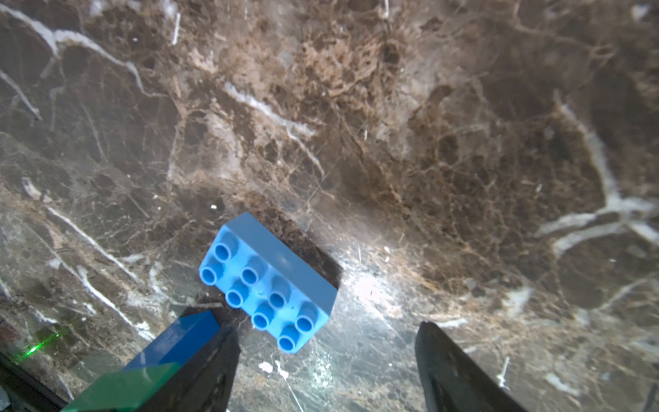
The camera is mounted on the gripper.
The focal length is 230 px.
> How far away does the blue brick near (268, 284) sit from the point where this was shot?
Approximately 4.2 inches.
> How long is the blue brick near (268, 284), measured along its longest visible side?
Approximately 2.4 inches.
